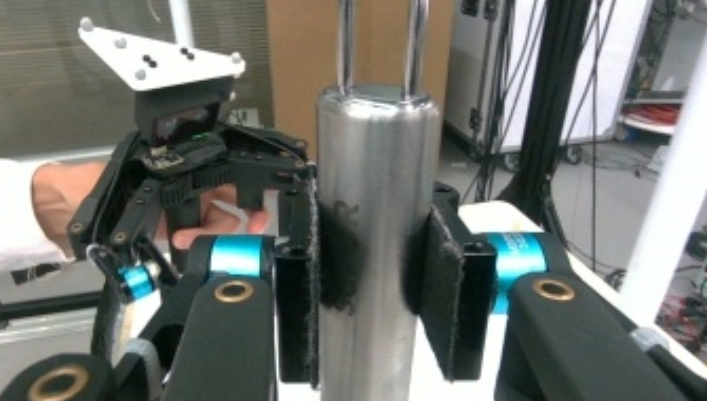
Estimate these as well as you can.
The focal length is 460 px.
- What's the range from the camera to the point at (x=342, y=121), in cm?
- roughly 8.1 centimetres
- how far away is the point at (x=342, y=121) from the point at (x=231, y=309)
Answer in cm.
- roughly 3.8 centimetres
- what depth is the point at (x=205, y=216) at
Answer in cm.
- roughly 30.9 centimetres
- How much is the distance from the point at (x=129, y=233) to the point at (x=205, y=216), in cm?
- roughly 9.4 centimetres
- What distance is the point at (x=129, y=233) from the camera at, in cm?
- roughly 21.5 centimetres
